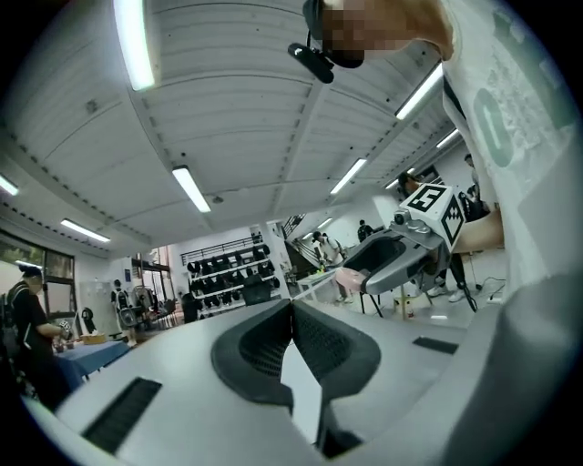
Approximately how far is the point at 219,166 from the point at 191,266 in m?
2.302

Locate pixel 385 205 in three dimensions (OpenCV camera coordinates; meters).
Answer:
(3.433, -0.992, 4.293)

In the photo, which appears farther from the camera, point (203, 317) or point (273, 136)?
point (203, 317)

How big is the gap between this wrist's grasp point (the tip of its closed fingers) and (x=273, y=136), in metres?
2.259

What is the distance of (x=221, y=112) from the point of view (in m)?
1.184

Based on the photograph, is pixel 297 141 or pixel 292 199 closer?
pixel 297 141

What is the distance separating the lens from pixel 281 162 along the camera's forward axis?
7.801ft

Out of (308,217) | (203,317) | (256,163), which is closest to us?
(256,163)

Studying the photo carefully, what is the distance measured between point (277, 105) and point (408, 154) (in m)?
4.318

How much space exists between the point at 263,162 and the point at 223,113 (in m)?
1.092

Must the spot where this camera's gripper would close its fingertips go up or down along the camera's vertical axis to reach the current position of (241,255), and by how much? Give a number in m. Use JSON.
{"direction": "down", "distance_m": 0.498}

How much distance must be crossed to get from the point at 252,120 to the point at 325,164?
1.872 metres

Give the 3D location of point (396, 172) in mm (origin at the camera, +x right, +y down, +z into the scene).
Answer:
(3743, -2121, 3877)

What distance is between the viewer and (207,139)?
1.440 m

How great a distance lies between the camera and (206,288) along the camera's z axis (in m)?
2.742

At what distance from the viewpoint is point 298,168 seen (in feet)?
8.875

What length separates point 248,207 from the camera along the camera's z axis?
3.581 metres

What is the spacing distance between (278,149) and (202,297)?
11.033ft

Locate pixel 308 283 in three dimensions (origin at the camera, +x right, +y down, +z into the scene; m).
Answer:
(0.341, 0.928, 2.417)

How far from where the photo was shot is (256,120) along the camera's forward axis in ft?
4.772

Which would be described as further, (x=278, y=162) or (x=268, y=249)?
(x=268, y=249)

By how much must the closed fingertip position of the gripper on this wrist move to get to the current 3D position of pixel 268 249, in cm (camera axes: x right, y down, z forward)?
(-53.4, 36.4, 322.8)

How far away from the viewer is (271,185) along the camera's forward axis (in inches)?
109.69

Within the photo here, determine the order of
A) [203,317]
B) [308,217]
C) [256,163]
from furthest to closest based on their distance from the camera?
[308,217] → [203,317] → [256,163]

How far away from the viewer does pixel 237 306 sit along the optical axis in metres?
2.734

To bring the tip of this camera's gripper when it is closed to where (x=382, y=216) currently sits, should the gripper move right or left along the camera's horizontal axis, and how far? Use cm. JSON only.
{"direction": "right", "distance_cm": 310.9}

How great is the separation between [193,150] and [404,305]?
11.167ft
